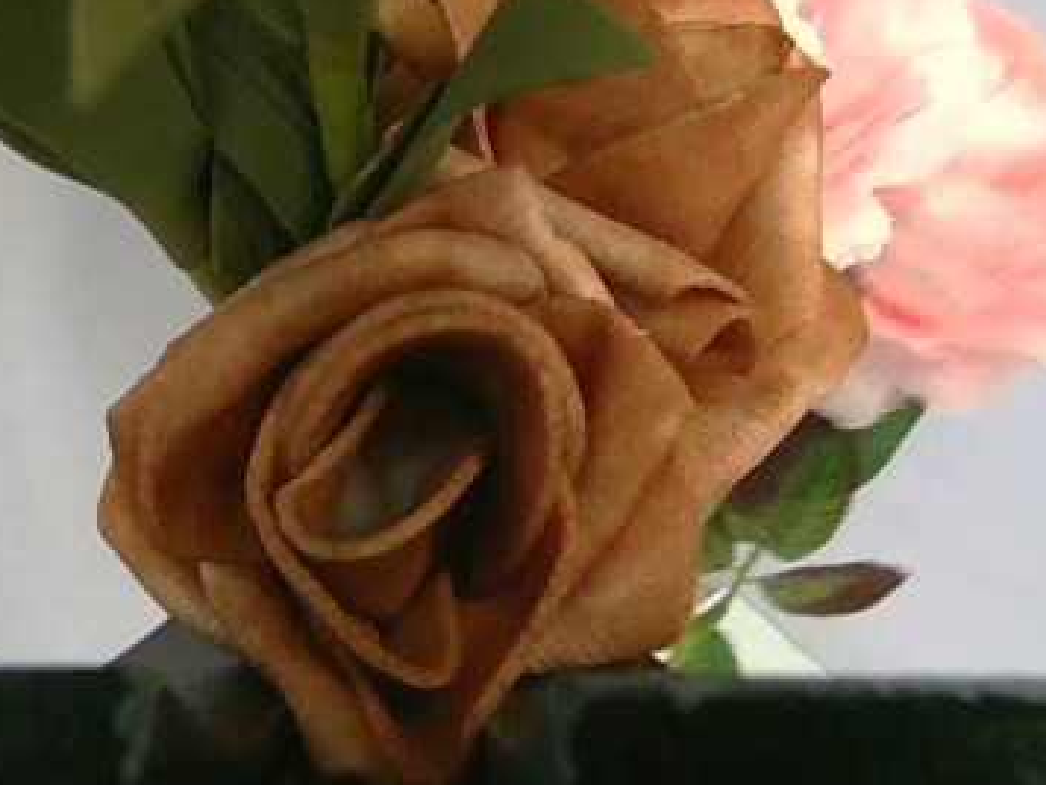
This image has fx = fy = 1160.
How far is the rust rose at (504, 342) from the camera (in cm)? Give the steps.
Actual span ≈ 3.2 cm
Edge pixels: (380, 220), (698, 534)
Span in the image = sqrt((698 - 380)^2 + (534 - 220)^2) = 447 px
Distance = focal length * actual span / span in the image = 1160 * 3.2 / 447 = 8.3 cm
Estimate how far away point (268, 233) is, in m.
0.096
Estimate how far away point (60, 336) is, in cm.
36.6
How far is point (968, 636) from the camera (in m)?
0.668
